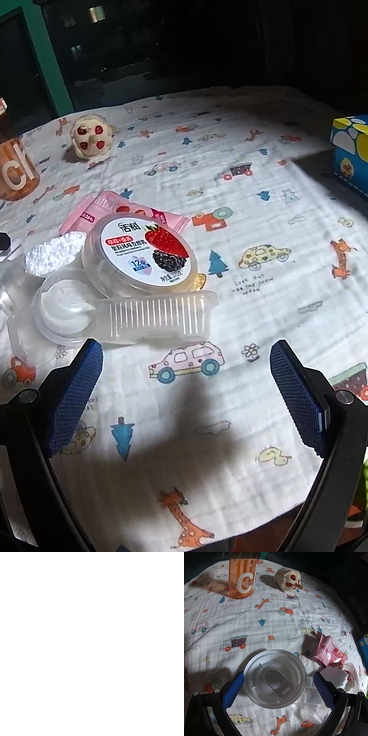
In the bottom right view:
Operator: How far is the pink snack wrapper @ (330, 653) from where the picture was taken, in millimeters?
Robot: 185mm or so.
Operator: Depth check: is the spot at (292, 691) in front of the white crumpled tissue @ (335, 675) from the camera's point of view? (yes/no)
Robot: Yes.
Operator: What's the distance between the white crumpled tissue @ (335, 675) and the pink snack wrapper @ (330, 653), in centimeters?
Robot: They're about 7.0cm apart.
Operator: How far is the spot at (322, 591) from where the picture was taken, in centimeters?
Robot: About 38.7cm from the camera.
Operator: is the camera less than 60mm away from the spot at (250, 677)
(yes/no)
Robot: No.
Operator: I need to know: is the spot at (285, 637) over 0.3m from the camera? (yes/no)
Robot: No.
